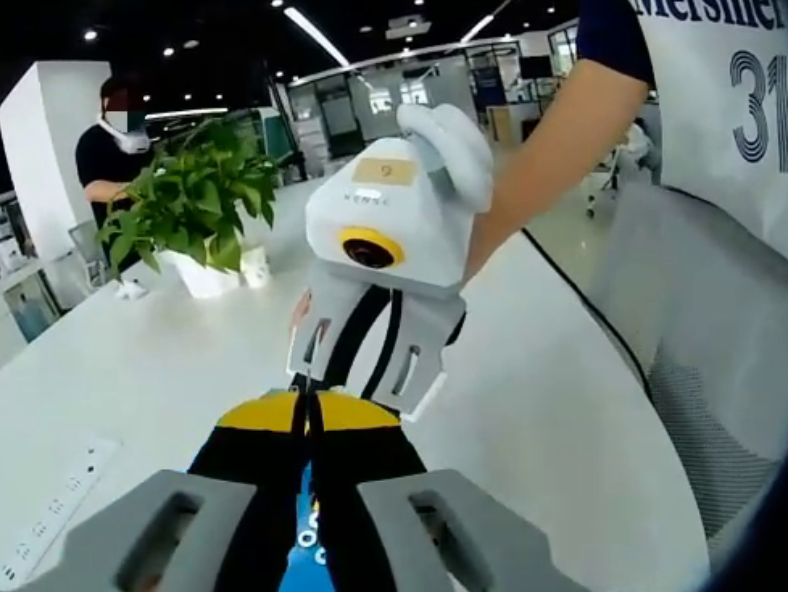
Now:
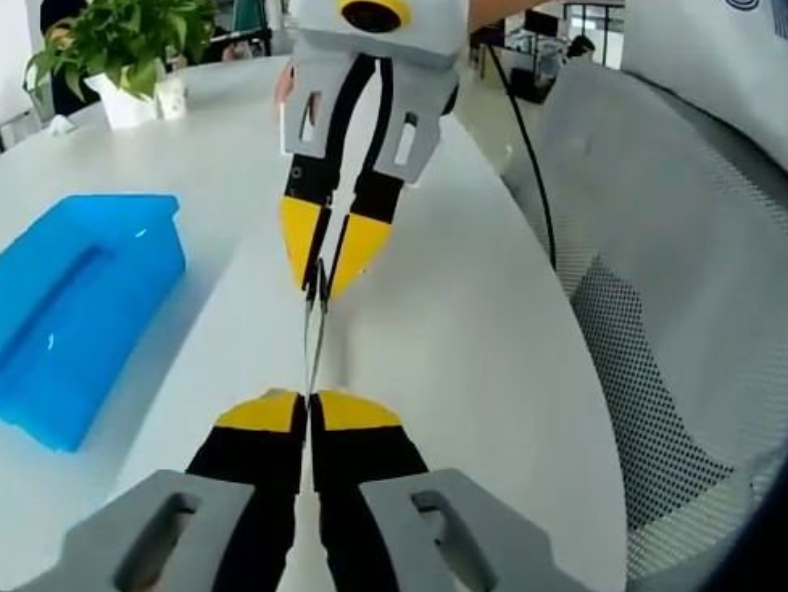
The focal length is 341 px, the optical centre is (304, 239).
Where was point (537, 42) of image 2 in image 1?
[536, 87]
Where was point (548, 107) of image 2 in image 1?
[613, 234]
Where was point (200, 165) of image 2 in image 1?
hidden
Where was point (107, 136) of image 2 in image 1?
[188, 304]
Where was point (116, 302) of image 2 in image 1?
hidden
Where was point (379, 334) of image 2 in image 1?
[541, 482]
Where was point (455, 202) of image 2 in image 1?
[559, 348]
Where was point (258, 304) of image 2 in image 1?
hidden
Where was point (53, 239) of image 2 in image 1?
hidden
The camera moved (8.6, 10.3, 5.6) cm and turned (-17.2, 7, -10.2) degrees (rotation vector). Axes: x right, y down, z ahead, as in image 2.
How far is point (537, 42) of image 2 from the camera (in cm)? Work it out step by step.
Match in image 1: (536, 87)
Lens distortion: too large to triangulate
Depth ≈ 341.1 cm
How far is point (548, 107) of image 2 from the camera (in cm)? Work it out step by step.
Match in image 1: (613, 234)
Lens distortion: too large to triangulate
Depth ≈ 26.6 cm
